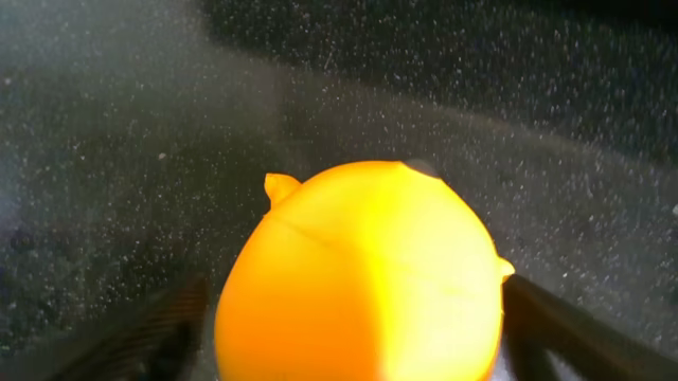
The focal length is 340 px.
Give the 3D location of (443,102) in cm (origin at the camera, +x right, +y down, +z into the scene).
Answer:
(6.8, -5.4, 20.7)

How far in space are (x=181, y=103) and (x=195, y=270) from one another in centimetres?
11.1

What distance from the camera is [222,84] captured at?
0.228 m

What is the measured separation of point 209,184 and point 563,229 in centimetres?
20.2

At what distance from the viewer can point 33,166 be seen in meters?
0.228

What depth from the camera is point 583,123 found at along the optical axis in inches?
7.66

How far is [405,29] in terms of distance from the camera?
22.3 cm

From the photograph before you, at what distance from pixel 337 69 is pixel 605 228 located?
17.7cm

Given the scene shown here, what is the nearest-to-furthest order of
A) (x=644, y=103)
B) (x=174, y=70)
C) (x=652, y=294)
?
(x=652, y=294) < (x=644, y=103) < (x=174, y=70)

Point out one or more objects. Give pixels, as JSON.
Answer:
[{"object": "rounded orange toy", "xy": [360, 264]}]

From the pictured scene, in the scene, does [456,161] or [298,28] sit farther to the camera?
[298,28]

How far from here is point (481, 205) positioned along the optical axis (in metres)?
0.190

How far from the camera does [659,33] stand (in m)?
0.201

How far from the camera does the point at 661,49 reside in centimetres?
19.9

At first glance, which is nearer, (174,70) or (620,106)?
(620,106)

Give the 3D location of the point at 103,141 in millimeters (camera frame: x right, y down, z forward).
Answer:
(-152, -33, 227)

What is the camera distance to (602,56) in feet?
0.665

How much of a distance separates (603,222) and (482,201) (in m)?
0.062
